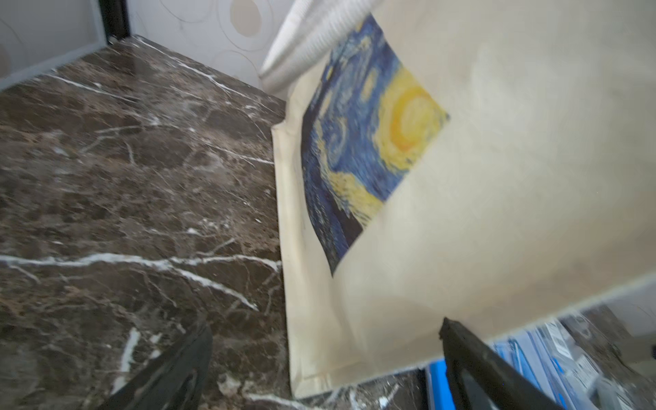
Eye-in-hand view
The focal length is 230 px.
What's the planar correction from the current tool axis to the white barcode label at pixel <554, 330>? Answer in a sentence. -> Move 32.5 cm to the right and 20.8 cm down.
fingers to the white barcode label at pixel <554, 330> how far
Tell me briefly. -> About 41.4 cm straight-line.
